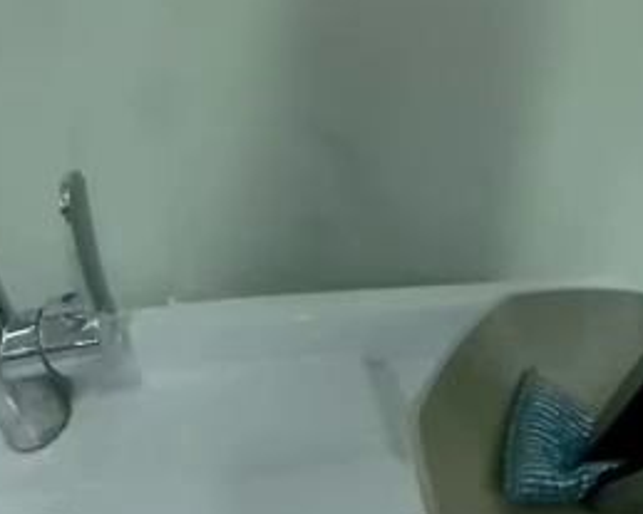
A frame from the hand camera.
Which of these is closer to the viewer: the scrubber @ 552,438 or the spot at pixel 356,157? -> The scrubber @ 552,438.
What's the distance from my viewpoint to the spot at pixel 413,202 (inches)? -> Roughly 14.6 in.
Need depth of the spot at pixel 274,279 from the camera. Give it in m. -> I'd say 0.391 m.
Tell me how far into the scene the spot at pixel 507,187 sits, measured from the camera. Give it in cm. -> I'd estimate 36.5 cm.
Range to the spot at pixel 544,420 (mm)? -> That's 169 mm.
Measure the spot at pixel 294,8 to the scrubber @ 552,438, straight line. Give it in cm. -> Around 37.0 cm, point to point.
